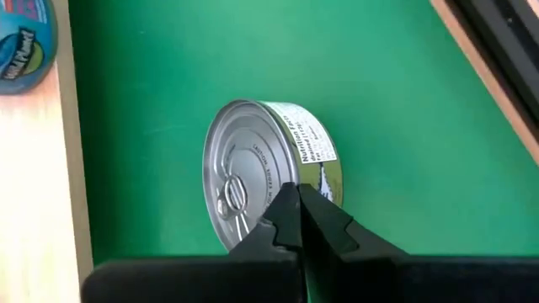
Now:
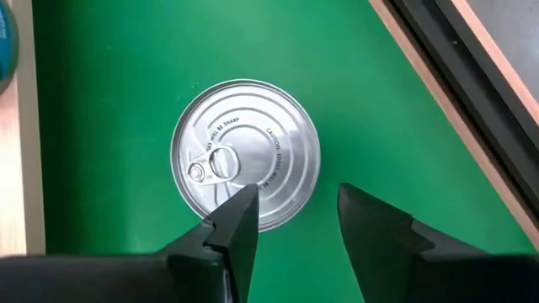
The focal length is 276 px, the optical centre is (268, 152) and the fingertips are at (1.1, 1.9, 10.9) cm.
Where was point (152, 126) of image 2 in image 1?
[185, 112]
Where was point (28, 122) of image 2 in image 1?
[69, 109]
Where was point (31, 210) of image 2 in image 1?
[77, 203]
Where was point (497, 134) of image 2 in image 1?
out of view
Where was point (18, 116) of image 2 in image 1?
[59, 103]
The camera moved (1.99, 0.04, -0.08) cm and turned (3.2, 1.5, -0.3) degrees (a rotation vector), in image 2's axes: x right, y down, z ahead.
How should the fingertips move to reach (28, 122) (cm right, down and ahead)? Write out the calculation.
Same point in image 1: (69, 109)
Lens distortion: small
With the camera's turn undone = (69, 109) rotated by (-3.2, -1.5, 0.3) degrees = (60, 123)
Shift in x = 60 - 28 = 32 px
Pixels from centre = 60 - 268 = -208 px
Depth = (focal length * move right - pixels from centre * move ahead) / shift = (276 * 1.99 - (-208) * (-0.08)) / 32 = (549.24 - 16.64) / 32 = 532.6 / 32 = 16.6 cm
Right of the camera: about -14.7 cm
Down from the camera: about -1.8 cm
From the fingertips = (right, down, depth) - fingertips = (-14.7, -1.8, 16.6) - (1.1, 1.9, 10.9) = (-15.8, -3.7, 5.7) cm
Would closing now pinch that exact spot? no
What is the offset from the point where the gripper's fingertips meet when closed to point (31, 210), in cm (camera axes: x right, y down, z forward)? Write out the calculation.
Same point in image 1: (77, 203)
Lens distortion: small
With the camera's turn undone = (77, 203) rotated by (-3.2, -1.5, 0.3) degrees = (63, 219)
Shift in x = 63 - 31 = 32 px
Pixels from centre = 63 - 268 = -205 px
Depth = (focal length * move right - pixels from centre * move ahead) / shift = (276 * 1.99 - (-205) * (-0.08)) / 32 = (549.24 - 16.4) / 32 = 532.84 / 32 = 16.7 cm
Right of the camera: about -14.6 cm
Down from the camera: about 3.6 cm
From the fingertips = (right, down, depth) - fingertips = (-14.6, 3.6, 16.7) - (1.1, 1.9, 10.9) = (-15.7, 1.7, 5.8) cm
Would closing now pinch that exact spot? no
